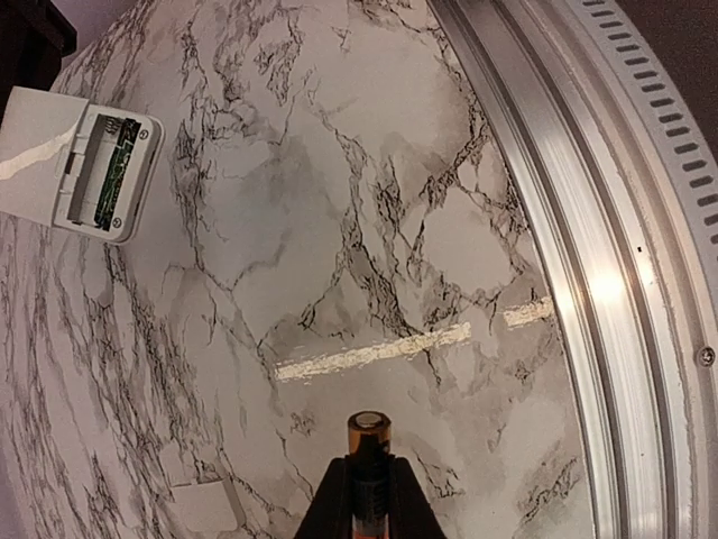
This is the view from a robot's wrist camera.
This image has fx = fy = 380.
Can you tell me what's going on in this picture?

A dark gripper holds a battery above a marble-patterned surface, with a white device whose compartment is open at the left and a metal rail running along the right.

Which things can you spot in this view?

A battery held in a dark gripper, a white device with an exposed compartment, a small white cover, a marble-patterned surface and a metal rail.

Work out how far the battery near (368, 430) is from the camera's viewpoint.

3.3 inches.

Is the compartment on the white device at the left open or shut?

Open

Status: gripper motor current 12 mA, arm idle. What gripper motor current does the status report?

12 mA

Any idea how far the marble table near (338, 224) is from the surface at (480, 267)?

3.2 inches.

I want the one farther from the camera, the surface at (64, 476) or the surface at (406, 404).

The surface at (64, 476).

